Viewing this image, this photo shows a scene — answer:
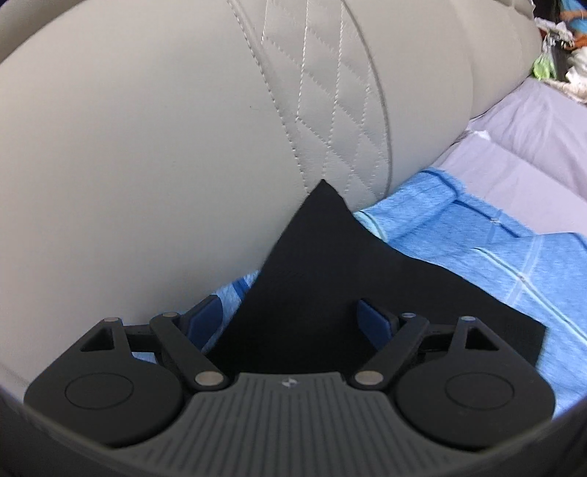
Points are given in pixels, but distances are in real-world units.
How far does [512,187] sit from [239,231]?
0.939ft

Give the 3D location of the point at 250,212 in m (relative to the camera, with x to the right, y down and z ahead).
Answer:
(-0.023, -0.013, 0.155)

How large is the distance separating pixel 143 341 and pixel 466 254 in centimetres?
18.9

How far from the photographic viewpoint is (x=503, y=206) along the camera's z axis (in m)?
0.20

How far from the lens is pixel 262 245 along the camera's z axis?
0.545ft

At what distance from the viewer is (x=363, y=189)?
0.627ft

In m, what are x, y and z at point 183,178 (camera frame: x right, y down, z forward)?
(-0.055, -0.029, 0.132)

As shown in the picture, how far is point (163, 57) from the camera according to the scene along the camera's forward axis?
0.348 ft

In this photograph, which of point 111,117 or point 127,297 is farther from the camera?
point 127,297

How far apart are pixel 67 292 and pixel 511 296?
273 millimetres

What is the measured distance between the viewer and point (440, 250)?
0.17 m

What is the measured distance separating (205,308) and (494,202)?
0.864 ft

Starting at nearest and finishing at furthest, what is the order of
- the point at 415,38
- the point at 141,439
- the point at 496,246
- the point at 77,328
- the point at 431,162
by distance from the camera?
the point at 141,439 → the point at 77,328 → the point at 496,246 → the point at 415,38 → the point at 431,162

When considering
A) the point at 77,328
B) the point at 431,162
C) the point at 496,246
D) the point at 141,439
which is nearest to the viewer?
the point at 141,439

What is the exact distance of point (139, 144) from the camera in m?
0.12

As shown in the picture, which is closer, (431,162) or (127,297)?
(127,297)

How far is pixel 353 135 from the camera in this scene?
6.76 inches

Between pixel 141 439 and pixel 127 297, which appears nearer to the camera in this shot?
pixel 141 439

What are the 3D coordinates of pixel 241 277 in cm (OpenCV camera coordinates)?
(-2.9, 2.6, 15.8)

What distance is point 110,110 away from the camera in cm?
10.4

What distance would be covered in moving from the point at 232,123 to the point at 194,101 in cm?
2.3

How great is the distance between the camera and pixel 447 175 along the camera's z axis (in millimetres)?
216

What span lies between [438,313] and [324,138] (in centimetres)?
12.4
